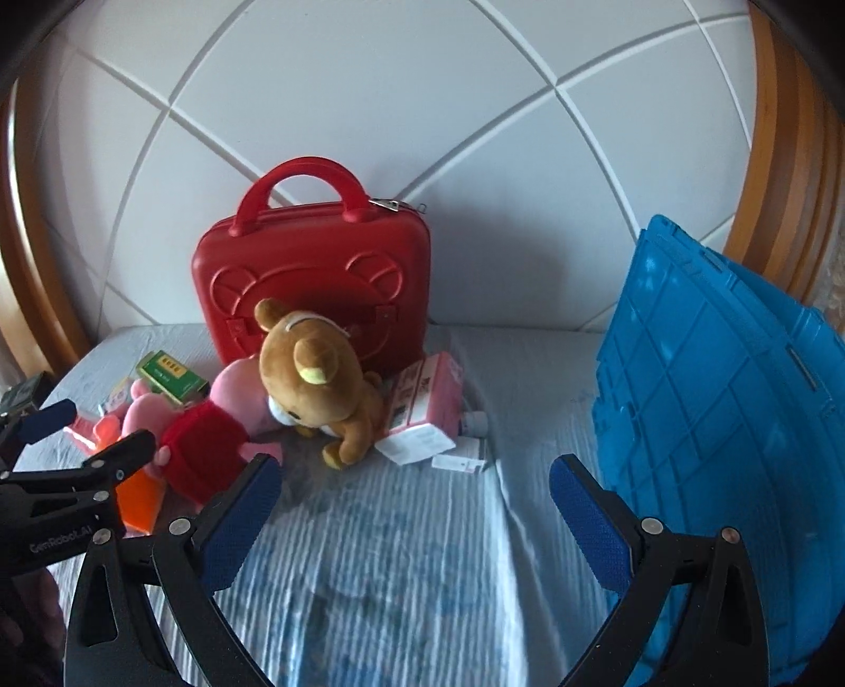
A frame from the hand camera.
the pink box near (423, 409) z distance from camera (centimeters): 33
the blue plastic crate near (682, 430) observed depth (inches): 7
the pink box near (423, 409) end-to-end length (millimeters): 135
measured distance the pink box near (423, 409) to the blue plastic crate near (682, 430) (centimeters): 24
